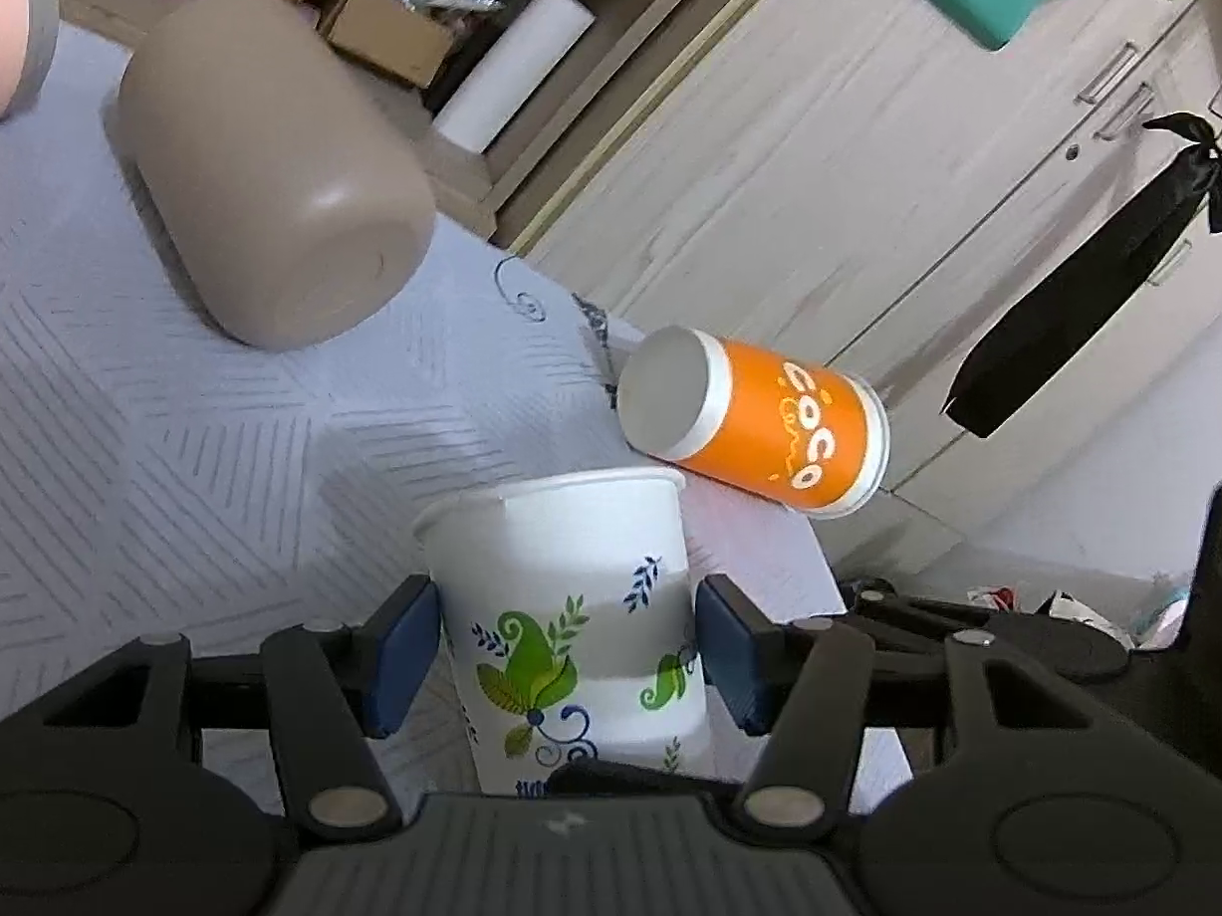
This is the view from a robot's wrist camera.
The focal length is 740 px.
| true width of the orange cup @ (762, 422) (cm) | 7 |
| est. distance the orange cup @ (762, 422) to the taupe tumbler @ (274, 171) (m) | 0.23 |
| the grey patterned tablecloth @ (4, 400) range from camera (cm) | 13 |
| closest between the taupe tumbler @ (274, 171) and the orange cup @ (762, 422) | taupe tumbler |
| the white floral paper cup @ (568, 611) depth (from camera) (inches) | 5 |
